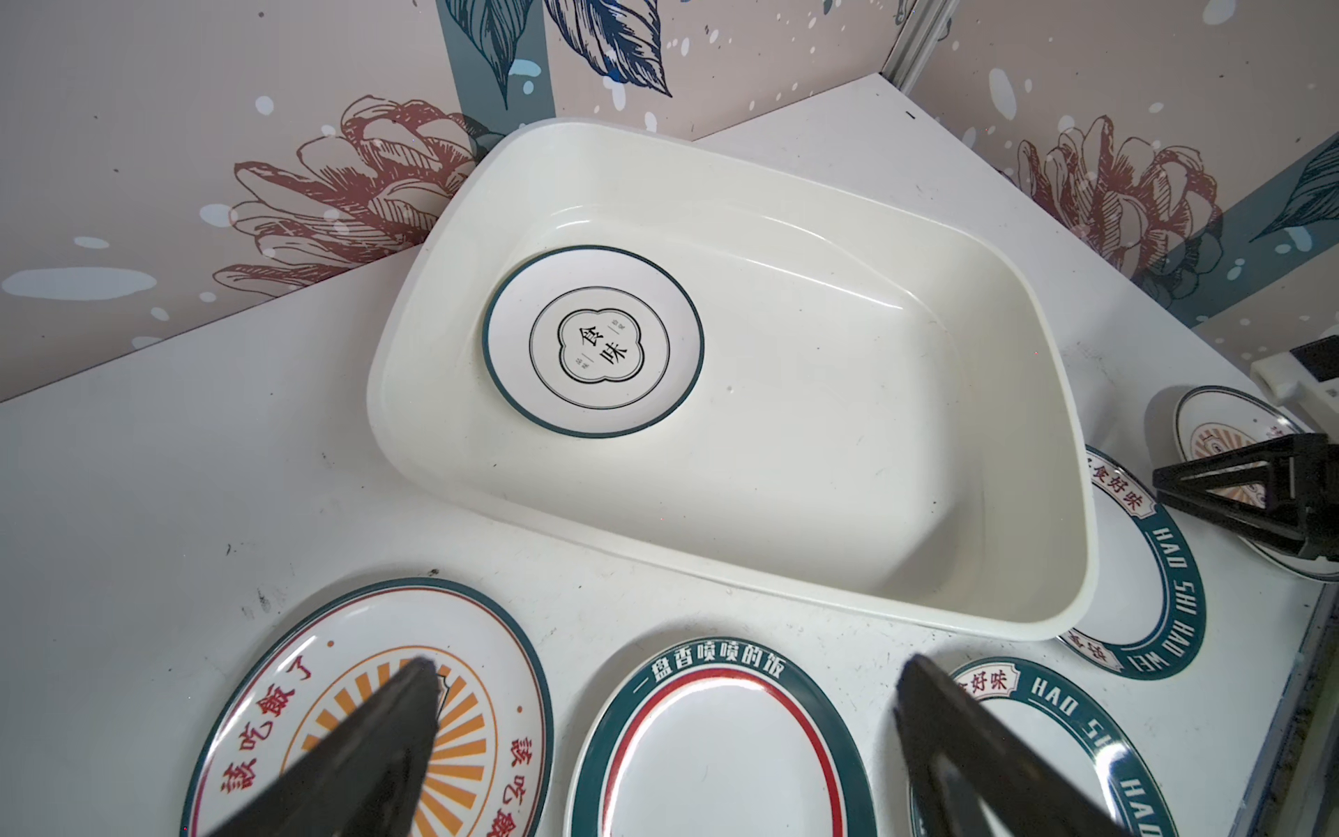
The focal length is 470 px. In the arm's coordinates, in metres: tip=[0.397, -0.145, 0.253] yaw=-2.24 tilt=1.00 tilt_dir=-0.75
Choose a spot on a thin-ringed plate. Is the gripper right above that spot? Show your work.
Thin-ringed plate: at (718, 751)
Where the gripper would land: (614, 695)
Gap right in the picture ≈ 0.065 m
Gap up in the picture ≈ -0.028 m
Picture right, in the arm's axes = (cos(yaw), sin(yaw)) = (cos(-2.24), sin(-2.24)) = (-0.620, -0.784)
Picture up, in the arm's axes = (-sin(yaw), cos(yaw)) = (0.784, -0.620)
Move = gap right × picture right + gap up × picture up = 0.065 × (-0.620, -0.784) + (-0.028) × (0.784, -0.620) = (-0.062, -0.034) m
Goal = tip + move = (0.397, -0.145) + (-0.062, -0.034) = (0.335, -0.179) m
Length of the move = √((-0.062)² + (-0.034)²) = 0.071 m
Lined up (within 0.02 m)? 0.071 ≥ 0.02, so no
